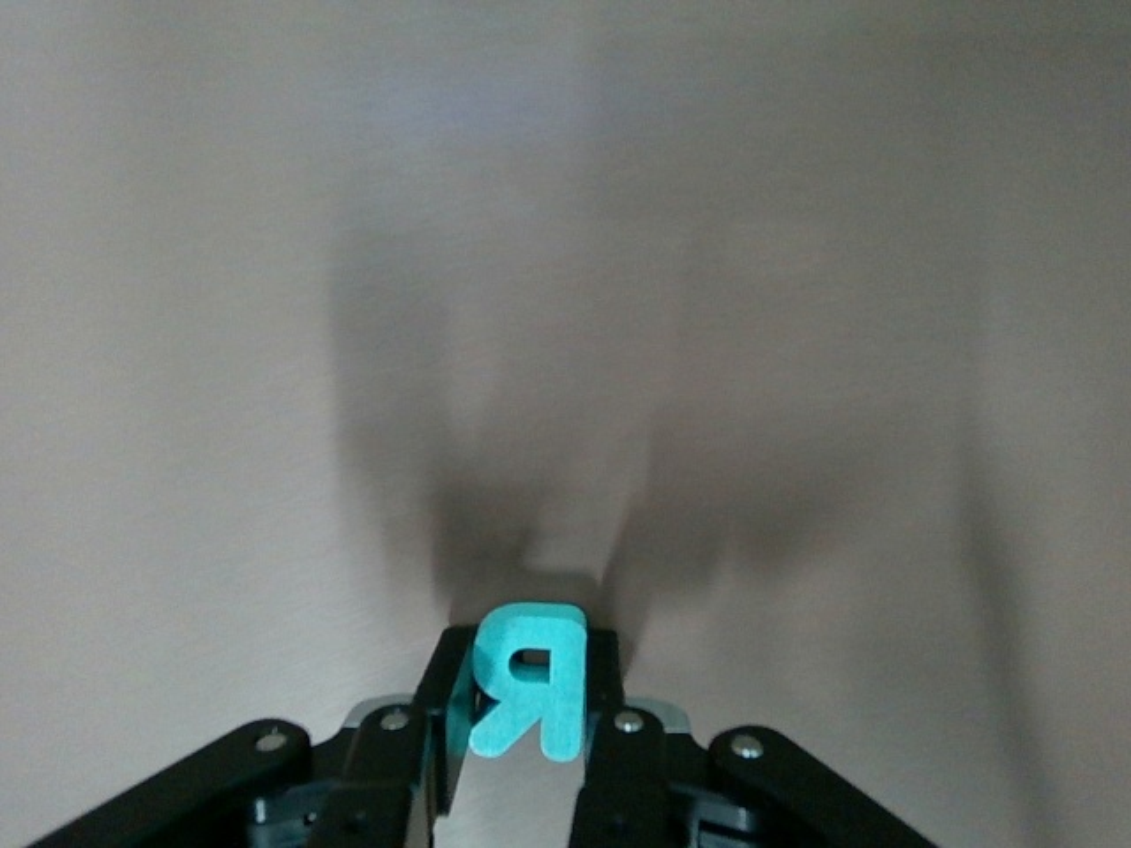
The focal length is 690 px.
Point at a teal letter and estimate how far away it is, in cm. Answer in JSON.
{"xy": [532, 693], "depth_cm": 14.5}
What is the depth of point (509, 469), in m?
0.15
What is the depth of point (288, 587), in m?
0.16
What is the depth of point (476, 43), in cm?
13.7
